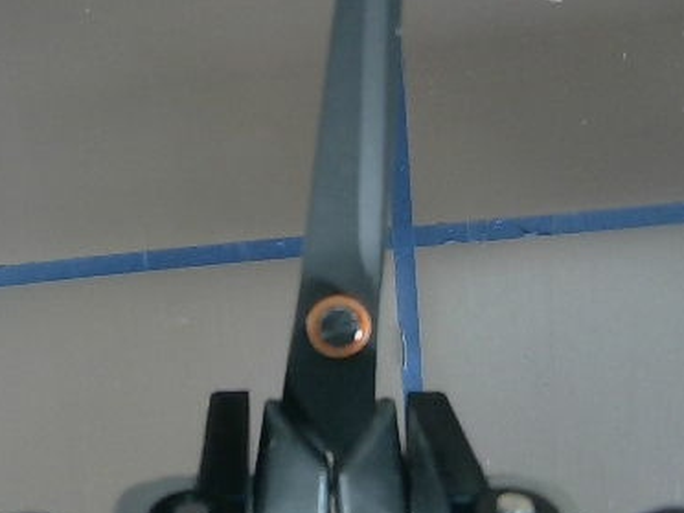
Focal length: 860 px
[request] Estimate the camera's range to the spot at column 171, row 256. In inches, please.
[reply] 15.6in.
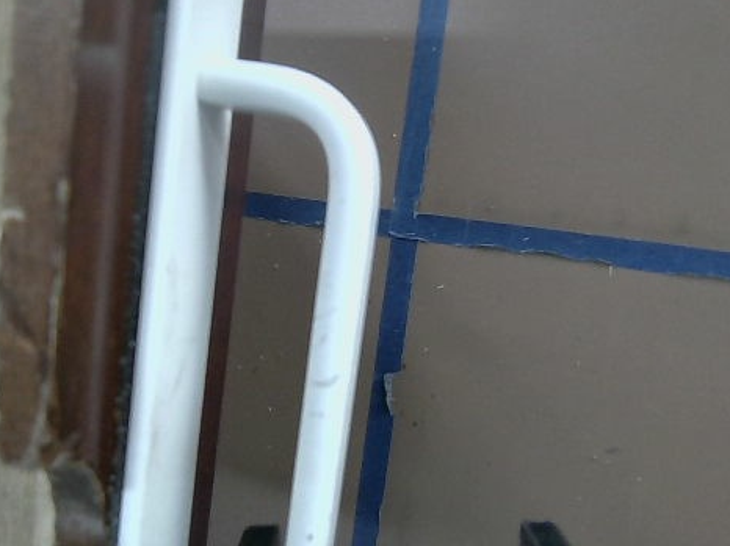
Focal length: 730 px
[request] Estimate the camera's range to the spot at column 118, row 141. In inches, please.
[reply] 4.9in.
